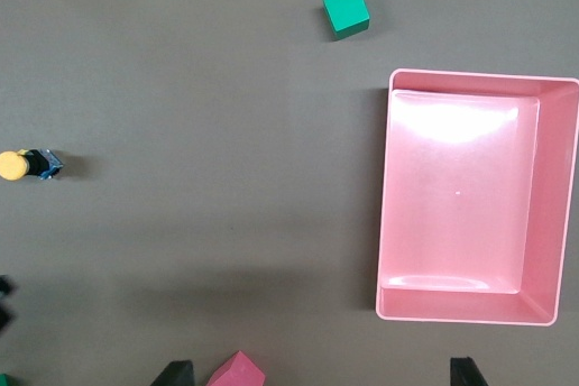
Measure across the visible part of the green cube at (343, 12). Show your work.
Actual size ≈ 5.1 cm
Opposite edges: (328, 18), (365, 4)
Size in the image = √((365 − 328)² + (18 − 4)²) = 40 px
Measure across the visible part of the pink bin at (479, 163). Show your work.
Actual size ≈ 25.0 cm
Opposite edges: (384, 193), (569, 204)
Size in the image = √((569 − 384)² + (204 − 193)²) = 185 px
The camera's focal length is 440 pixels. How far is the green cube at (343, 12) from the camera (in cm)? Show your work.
Depth = focal length × actual size ÷ size in the image = 440 × 5.1 ÷ 40 = 56.1 cm
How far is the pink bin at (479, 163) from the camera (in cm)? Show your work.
Depth = focal length × actual size ÷ size in the image = 440 × 25.0 ÷ 185 = 59.5 cm
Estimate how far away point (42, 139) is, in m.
0.637
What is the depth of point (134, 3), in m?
0.611
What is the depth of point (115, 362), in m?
0.687
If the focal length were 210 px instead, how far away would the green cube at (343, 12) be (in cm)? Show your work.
Depth = focal length × actual size ÷ size in the image = 210 × 5.1 ÷ 40 = 26.8 cm
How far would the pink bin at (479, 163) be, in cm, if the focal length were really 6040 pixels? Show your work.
Depth = focal length × actual size ÷ size in the image = 6040 × 25.0 ÷ 185 = 816.2 cm
